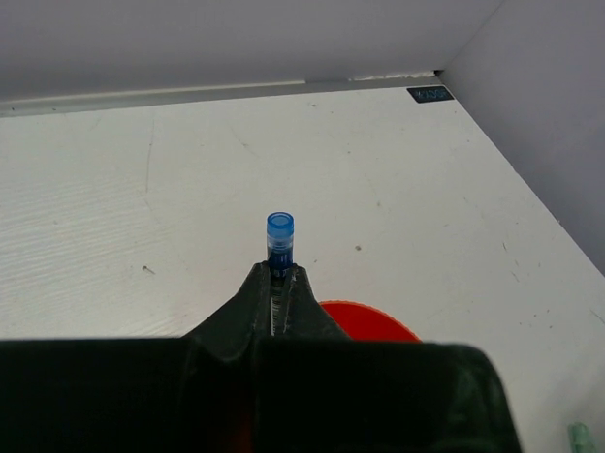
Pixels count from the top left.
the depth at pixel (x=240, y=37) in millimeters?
422 millimeters

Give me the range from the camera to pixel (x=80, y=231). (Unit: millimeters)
288 millimeters

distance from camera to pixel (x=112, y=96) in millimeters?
380 millimeters

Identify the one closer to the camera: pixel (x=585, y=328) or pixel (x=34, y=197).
pixel (x=34, y=197)

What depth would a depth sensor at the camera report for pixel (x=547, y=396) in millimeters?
396 millimeters

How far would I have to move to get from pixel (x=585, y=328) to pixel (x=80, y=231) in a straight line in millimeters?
577 millimeters

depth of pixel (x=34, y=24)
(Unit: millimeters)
296 millimeters

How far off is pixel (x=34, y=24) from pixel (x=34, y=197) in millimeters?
139 millimeters

